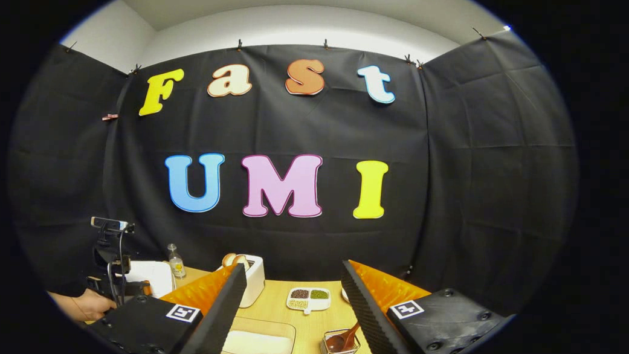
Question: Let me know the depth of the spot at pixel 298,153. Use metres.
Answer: It's about 0.861 m away.

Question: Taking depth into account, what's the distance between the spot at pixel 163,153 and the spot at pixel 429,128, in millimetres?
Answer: Around 1463 mm, point to point.

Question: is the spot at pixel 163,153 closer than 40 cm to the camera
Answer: Nope.

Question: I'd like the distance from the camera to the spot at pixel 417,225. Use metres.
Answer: Depth: 0.944 m.

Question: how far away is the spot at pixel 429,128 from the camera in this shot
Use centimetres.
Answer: It's roughly 96.7 cm from the lens.

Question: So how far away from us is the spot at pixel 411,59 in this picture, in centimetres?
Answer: 98.5 cm from the camera.

